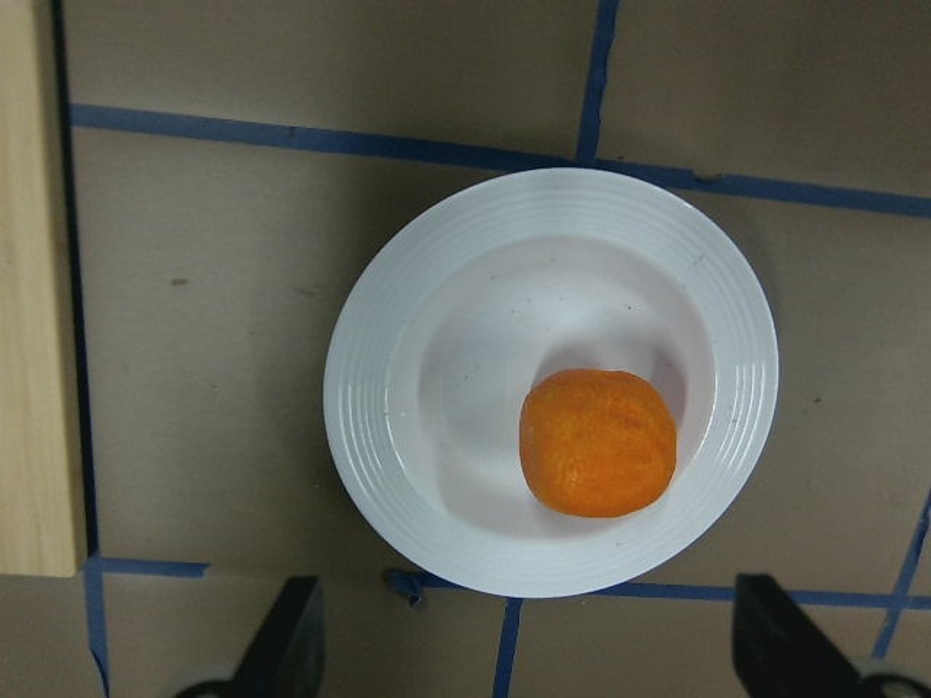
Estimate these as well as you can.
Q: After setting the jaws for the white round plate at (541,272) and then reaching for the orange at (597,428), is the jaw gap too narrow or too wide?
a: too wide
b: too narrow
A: a
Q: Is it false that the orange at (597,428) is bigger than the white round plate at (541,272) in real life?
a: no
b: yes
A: b
